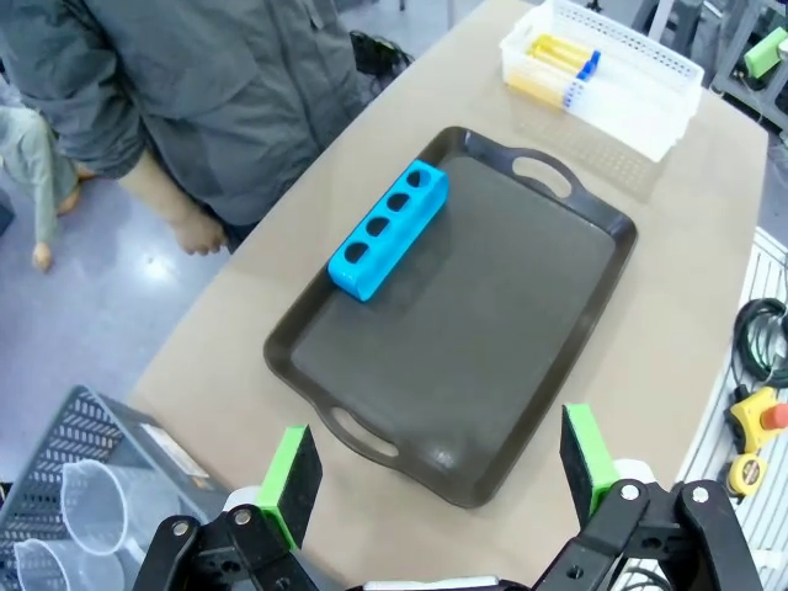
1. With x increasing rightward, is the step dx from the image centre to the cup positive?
no
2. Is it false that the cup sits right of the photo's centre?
yes
